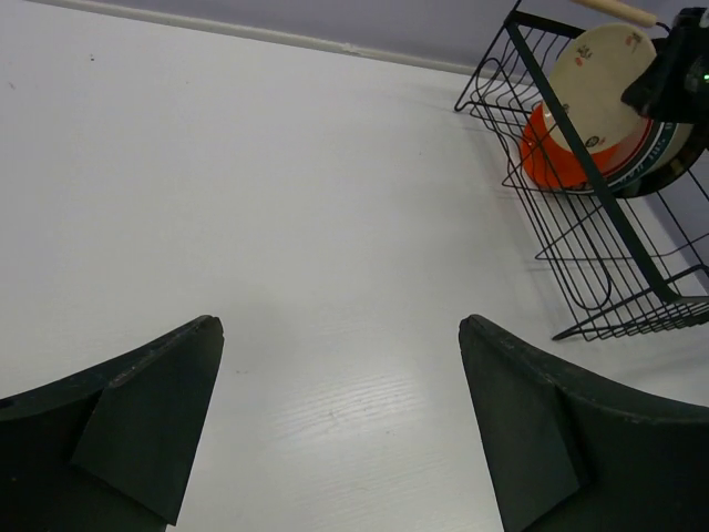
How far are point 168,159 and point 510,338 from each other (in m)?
0.423

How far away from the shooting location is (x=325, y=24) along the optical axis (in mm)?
646

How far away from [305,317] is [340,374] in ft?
0.205

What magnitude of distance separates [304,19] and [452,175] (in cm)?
31.8

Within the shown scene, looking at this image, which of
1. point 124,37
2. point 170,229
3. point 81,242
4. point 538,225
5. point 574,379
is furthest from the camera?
point 538,225

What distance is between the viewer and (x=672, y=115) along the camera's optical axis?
435 mm

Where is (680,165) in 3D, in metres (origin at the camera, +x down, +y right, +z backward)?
(-0.146, 0.442, -0.586)

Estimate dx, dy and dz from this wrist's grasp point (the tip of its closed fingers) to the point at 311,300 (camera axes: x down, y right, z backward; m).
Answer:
(0.011, -0.039, -0.272)

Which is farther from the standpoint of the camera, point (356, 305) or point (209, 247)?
point (356, 305)

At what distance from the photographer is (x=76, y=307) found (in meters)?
0.342

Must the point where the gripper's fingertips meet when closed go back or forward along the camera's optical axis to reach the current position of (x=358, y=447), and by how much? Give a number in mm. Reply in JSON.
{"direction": "forward", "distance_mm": 220}

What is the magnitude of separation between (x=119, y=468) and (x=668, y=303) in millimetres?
461

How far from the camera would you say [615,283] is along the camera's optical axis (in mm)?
611

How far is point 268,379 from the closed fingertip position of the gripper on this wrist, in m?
0.243

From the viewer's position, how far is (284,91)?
0.554 metres

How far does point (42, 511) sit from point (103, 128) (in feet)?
1.491

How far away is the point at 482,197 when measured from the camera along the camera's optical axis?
596mm

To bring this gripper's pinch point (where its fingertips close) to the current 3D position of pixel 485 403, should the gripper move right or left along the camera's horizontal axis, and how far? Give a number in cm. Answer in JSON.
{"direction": "right", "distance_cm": 4.2}

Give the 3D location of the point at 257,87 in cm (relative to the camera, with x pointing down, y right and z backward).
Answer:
(-23.2, -12.6, -54.0)

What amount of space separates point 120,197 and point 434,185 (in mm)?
369

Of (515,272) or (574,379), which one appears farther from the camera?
(515,272)

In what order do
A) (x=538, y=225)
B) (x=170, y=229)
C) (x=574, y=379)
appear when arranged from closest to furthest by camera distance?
(x=574, y=379) < (x=170, y=229) < (x=538, y=225)

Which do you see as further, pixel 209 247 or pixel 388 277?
pixel 388 277

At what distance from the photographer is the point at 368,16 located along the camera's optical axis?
2.141ft

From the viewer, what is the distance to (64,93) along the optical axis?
43.3cm

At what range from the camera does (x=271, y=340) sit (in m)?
0.388

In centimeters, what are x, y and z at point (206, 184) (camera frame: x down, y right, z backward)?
(-9.0, -15.5, -44.3)
